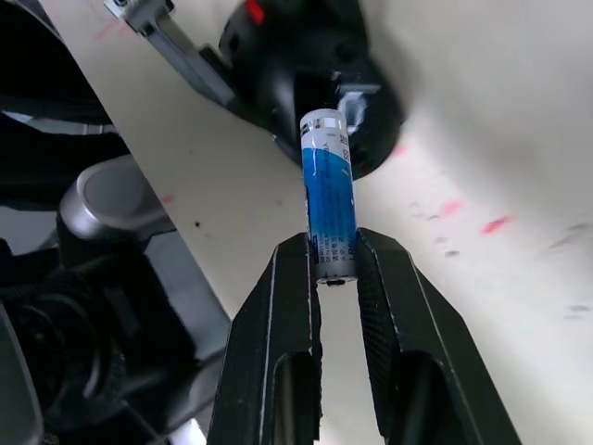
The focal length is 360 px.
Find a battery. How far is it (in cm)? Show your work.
Pixel: (329, 207)
Edges: (306, 198), (353, 194)
Apparent span = √((353 − 306)² + (198 − 194)²) = 47 px
Physical span ≈ 1.3 cm
Depth = focal length × physical span ÷ apparent span = 360 × 1.3 ÷ 47 = 10.0 cm
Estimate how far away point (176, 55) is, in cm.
15.5
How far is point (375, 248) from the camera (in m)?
0.080
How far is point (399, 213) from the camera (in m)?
0.169
